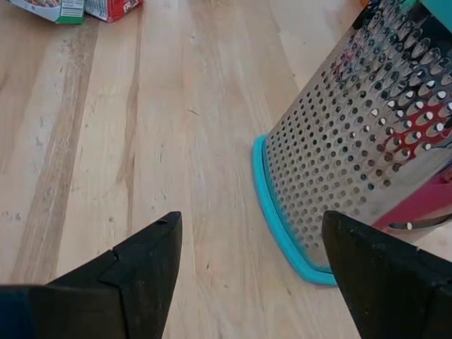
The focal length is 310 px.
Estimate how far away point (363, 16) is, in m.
0.176
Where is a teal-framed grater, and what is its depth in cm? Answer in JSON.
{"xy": [391, 146], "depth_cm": 15.9}
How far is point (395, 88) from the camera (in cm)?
15.4
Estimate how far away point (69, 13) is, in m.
0.313
